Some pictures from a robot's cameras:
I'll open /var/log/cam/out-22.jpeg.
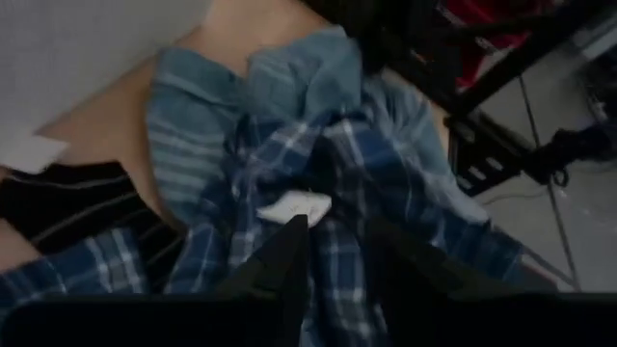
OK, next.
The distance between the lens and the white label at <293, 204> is 21.7 centimeters.
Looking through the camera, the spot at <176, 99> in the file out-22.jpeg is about 31.4 centimeters away.
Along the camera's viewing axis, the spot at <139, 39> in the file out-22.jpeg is 31.2 centimeters out.
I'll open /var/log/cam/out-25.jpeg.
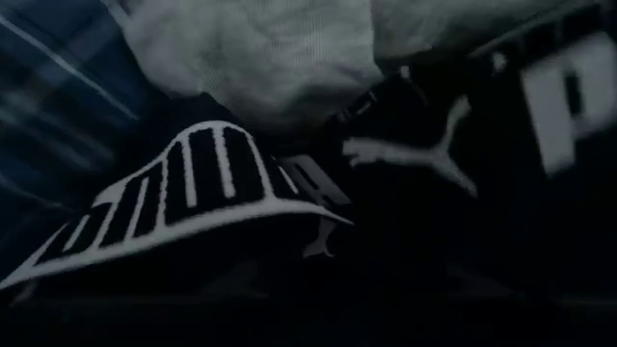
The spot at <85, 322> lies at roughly 3.5 centimeters from the camera.
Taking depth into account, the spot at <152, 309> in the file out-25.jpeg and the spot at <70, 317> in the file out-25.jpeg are 0.9 centimeters apart.
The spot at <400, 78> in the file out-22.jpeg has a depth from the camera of 65.2 centimeters.
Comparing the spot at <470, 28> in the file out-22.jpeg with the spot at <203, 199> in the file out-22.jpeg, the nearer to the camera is the spot at <203, 199> in the file out-22.jpeg.
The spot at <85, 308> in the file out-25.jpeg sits 3.6 centimeters from the camera.
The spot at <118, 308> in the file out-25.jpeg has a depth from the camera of 3.5 centimeters.
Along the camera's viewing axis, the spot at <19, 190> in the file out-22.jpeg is 23.5 centimeters out.
